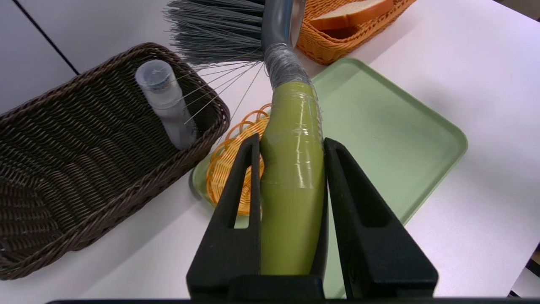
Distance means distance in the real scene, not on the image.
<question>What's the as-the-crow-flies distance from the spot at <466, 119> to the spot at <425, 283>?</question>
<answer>~20.3 inches</answer>
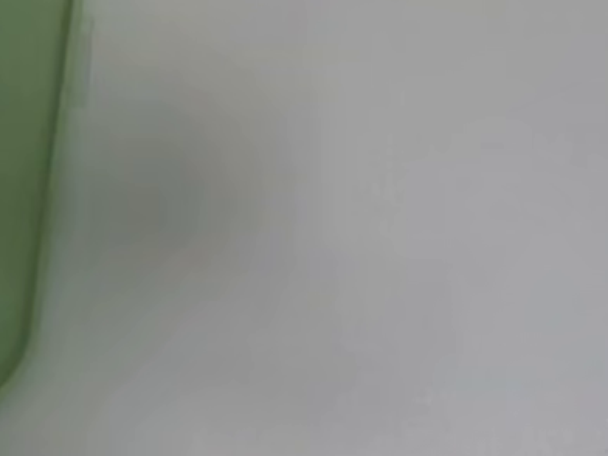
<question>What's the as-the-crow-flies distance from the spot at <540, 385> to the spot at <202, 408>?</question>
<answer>~4.4 inches</answer>
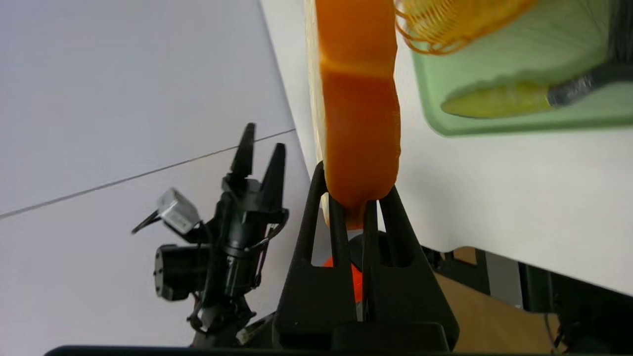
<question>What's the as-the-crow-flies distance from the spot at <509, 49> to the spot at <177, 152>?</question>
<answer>~23.4 inches</answer>
